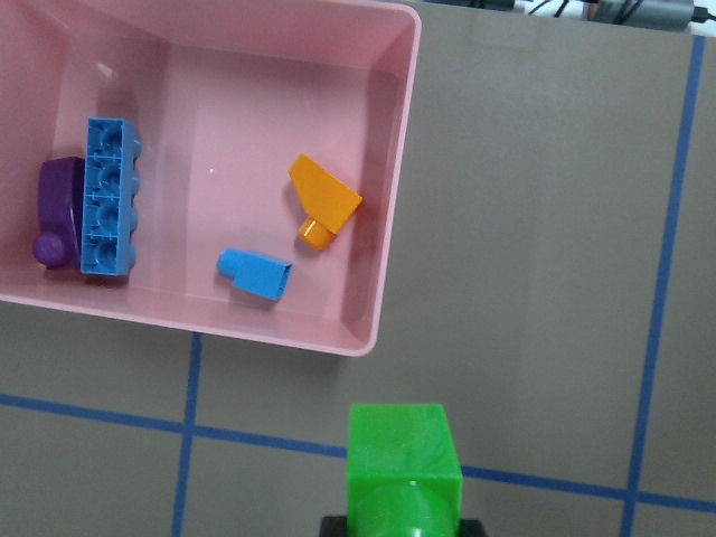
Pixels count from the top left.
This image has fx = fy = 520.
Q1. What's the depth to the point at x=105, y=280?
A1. 0.465 metres.

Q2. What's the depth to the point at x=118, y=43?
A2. 0.465 metres.

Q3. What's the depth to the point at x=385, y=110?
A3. 0.454 metres.

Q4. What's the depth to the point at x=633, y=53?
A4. 0.445 metres.

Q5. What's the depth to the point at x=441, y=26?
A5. 0.453 metres.

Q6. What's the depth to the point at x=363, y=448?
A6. 0.148 metres.

